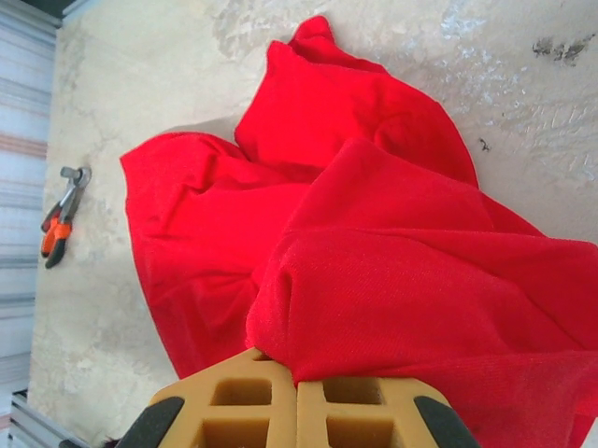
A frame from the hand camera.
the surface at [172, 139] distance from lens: 0.43 m
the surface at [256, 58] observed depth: 0.40 m
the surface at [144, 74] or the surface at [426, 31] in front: the surface at [426, 31]
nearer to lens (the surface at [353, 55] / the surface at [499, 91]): the surface at [499, 91]
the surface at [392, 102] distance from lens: 0.28 m
